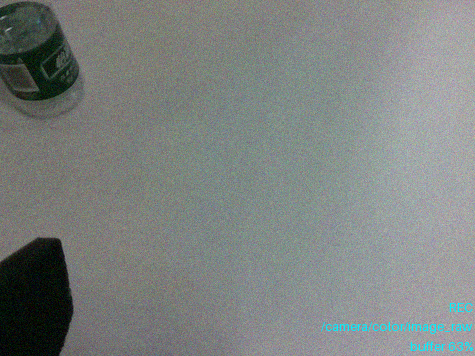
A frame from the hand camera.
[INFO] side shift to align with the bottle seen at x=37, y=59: 17.5 centimetres left
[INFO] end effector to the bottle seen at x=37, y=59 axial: 27.9 centimetres
